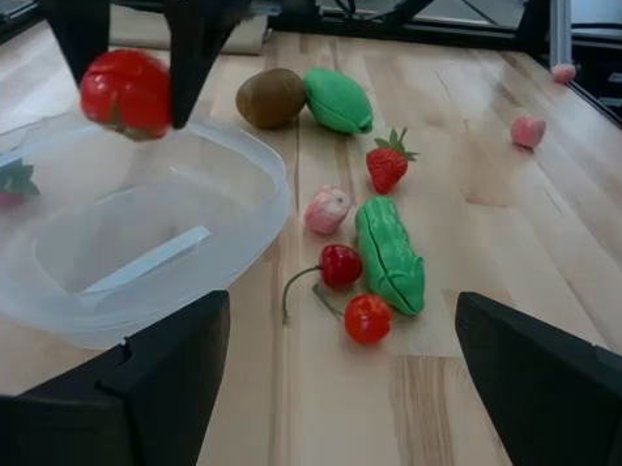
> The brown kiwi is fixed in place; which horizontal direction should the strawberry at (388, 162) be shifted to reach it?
left
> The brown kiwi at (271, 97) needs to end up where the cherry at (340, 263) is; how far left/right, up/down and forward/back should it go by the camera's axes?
right 0.049 m, down 0.131 m, back 0.121 m
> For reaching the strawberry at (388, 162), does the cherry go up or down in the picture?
up
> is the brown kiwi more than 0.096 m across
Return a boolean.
false
